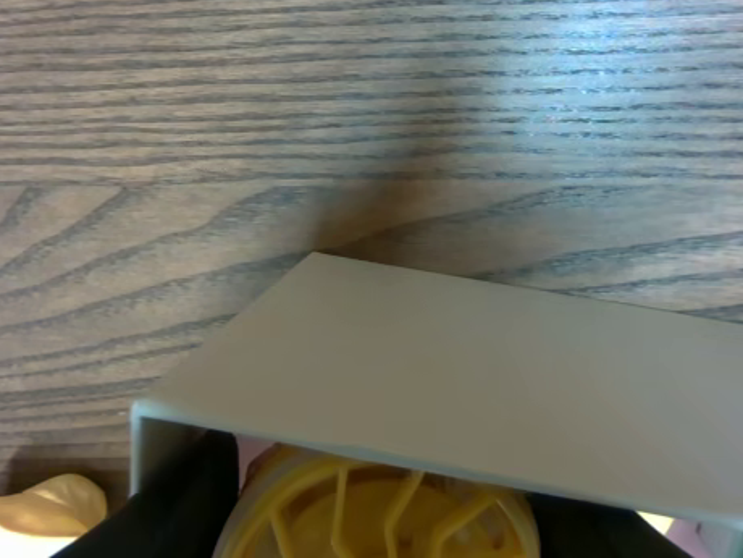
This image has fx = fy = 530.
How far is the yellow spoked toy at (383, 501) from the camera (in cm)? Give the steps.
Actual span ≈ 4.2 cm
Opposite edges: (239, 501), (527, 501)
Span in pixels = 527 - 239 = 288 px
Depth = focal length × actual span / span in pixels = 530 × 4.2 / 288 = 7.7 cm
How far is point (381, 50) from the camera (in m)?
0.14
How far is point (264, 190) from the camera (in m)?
0.16
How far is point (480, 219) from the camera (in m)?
0.15
